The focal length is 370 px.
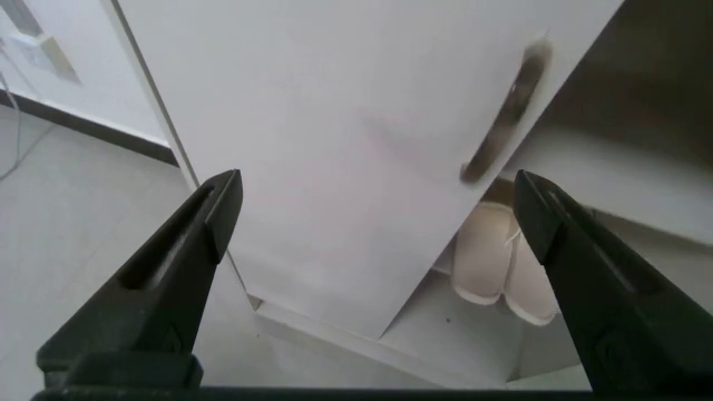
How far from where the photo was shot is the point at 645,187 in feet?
1.215

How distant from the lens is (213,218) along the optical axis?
113 mm

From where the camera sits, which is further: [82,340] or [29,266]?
[29,266]

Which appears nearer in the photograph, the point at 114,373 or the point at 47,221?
the point at 114,373

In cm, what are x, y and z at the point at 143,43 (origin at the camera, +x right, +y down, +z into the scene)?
(-13.7, -10.1, 23.3)

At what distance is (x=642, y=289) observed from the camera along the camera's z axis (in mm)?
81

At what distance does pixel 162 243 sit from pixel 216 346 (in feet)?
2.660

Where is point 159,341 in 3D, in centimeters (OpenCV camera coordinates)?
(-4.5, 3.3, 8.4)

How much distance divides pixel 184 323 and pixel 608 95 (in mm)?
511

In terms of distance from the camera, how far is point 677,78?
41.4 centimetres

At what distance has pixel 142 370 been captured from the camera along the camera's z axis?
63mm

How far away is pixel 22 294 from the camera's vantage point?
2.798 feet

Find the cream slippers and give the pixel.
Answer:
(490, 262)

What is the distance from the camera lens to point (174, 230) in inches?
4.10

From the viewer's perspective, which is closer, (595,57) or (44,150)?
(595,57)

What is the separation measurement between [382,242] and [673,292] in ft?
0.862

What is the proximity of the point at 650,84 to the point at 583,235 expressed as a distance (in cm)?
46.1

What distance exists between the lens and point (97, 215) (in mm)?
968
